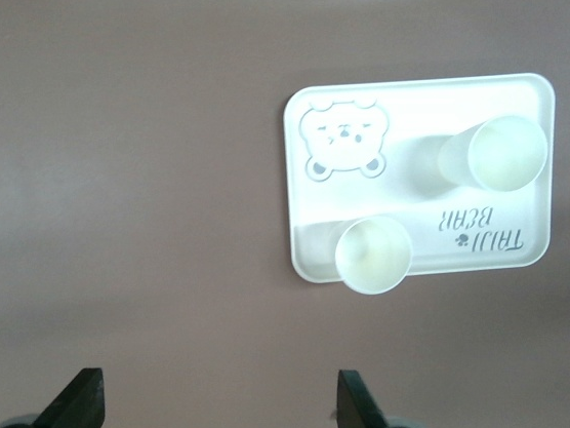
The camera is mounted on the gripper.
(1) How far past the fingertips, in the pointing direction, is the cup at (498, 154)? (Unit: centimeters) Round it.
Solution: 28 cm
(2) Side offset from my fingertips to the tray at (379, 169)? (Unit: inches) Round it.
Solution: right: 7 in
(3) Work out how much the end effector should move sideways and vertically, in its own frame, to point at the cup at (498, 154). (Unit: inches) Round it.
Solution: right: 11 in and up: 5 in
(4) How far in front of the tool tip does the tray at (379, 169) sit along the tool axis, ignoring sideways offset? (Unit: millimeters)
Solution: 309 mm
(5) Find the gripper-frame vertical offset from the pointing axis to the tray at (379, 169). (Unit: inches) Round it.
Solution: up: 5 in
